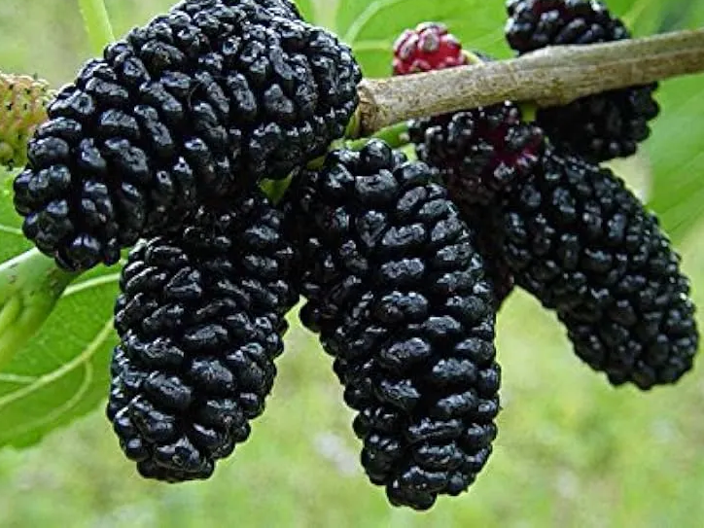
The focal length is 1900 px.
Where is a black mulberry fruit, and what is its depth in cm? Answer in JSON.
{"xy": [399, 316], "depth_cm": 14.7}
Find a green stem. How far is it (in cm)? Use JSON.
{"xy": [5, 338], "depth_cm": 14.8}
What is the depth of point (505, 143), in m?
0.174
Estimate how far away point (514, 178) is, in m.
0.176
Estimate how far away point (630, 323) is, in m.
0.179
